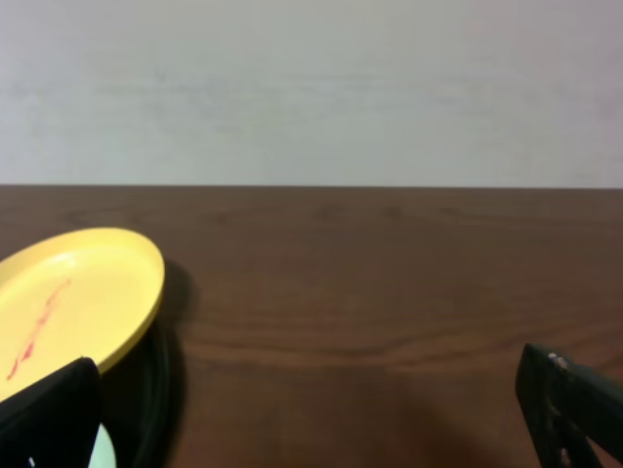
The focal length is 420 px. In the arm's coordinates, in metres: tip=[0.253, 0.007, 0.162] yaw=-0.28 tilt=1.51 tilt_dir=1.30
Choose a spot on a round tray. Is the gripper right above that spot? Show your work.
Round tray: at (138, 382)
Spot straight below the gripper: below the picture
Offset right in the picture: about -0.120 m
Offset up in the picture: about 0.150 m
Picture right, in the arm's axes = (cos(yaw), sin(yaw)) = (cos(-0.28), sin(-0.28)) = (0.961, -0.276)
Picture up, in the arm's axes = (-sin(yaw), cos(yaw)) = (0.276, 0.961)
Move = offset right * picture right + offset up * picture up = -0.120 * (0.961, -0.276) + 0.150 * (0.276, 0.961) = (-0.074, 0.177) m
New position = tip + move = (0.253, 0.007) + (-0.074, 0.177) = (0.179, 0.184) m
Distance to move = sqrt((-0.074)^2 + 0.177^2) = 0.192 m
Lined up (within 0.02 m)? 0.192 >= 0.02, so no
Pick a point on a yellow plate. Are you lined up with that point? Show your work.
Yellow plate: at (60, 306)
Spot straight below the gripper: below the picture
Offset right in the picture: about -0.205 m
Offset up in the picture: about 0.214 m
Picture right, in the arm's axes = (cos(yaw), sin(yaw)) = (cos(-0.28), sin(-0.28)) = (0.961, -0.276)
Picture up, in the arm's axes = (-sin(yaw), cos(yaw)) = (0.276, 0.961)
Move = offset right * picture right + offset up * picture up = -0.205 * (0.961, -0.276) + 0.214 * (0.276, 0.961) = (-0.138, 0.262) m
New position = tip + move = (0.253, 0.007) + (-0.138, 0.262) = (0.115, 0.269) m
Distance to move = sqrt((-0.138)^2 + 0.262^2) = 0.296 m
Lined up (within 0.02 m)? 0.296 >= 0.02, so no
